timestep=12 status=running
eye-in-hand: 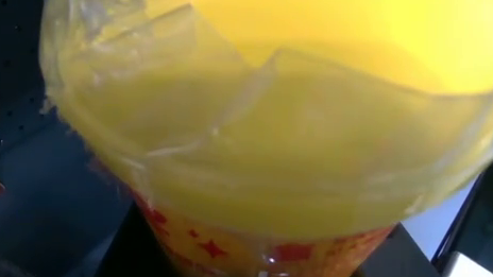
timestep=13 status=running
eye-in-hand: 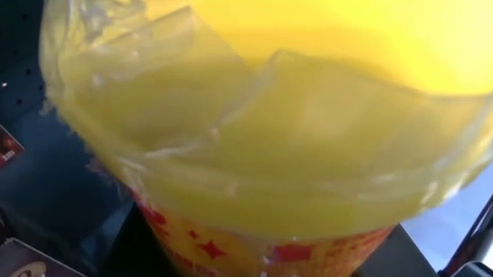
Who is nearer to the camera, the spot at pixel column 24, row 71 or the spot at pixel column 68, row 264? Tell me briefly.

It looks like the spot at pixel column 68, row 264 is nearer.

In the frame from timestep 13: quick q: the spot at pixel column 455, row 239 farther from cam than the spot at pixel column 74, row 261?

yep

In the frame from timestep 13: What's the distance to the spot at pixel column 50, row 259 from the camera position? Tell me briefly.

Approximately 6.1 inches.

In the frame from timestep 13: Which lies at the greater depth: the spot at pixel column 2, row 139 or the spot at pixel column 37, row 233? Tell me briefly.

I'd go with the spot at pixel column 2, row 139.

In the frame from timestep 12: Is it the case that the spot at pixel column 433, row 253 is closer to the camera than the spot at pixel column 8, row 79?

nope

